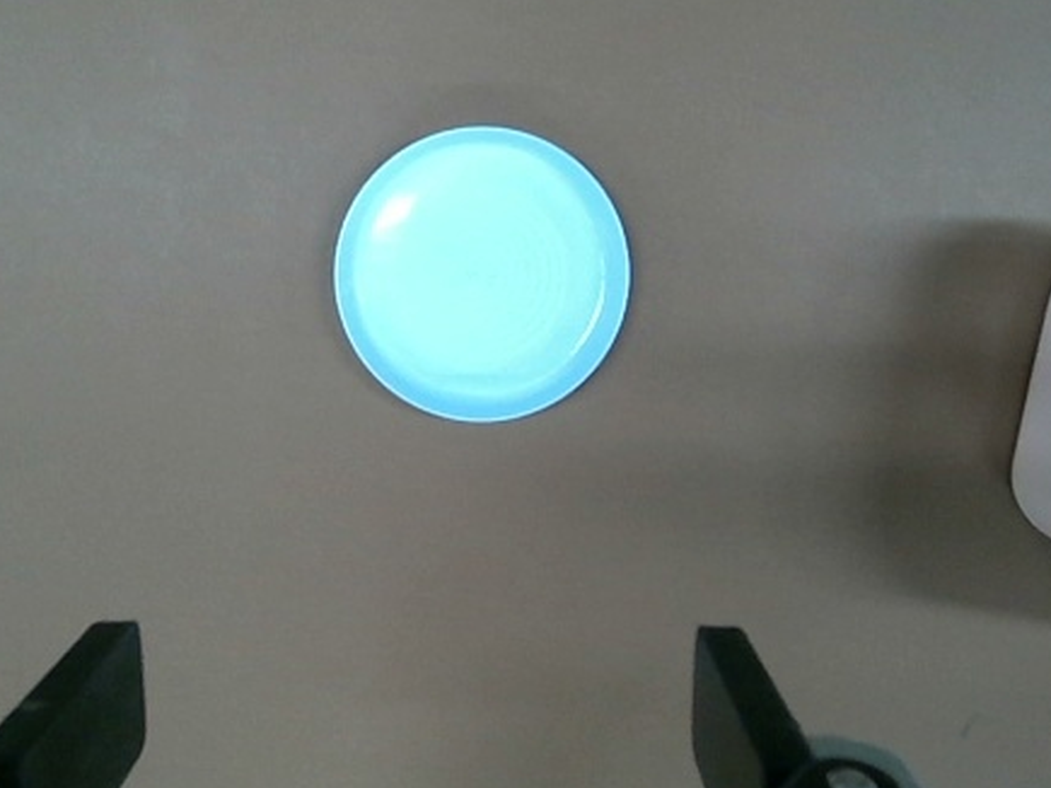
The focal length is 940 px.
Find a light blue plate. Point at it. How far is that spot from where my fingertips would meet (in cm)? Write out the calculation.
Where the fingertips would meet: at (417, 678), depth ≈ 16.4 cm
Light blue plate: at (482, 255), depth ≈ 60.2 cm
Forward = object depth - fingertip depth = 60.2 - 16.4 = 43.8 cm
Right of the fingertips ≈ 1.4 cm
Down from the fingertips ≈ -10.7 cm
Total distance = sqrt(forward^2 + right^2 + down^2) = sqrt(43.8^2 + 1.4^2 + (-10.7)^2) = 45.1 cm
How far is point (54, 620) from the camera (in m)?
0.63
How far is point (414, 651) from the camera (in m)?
0.63
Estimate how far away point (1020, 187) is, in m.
0.60
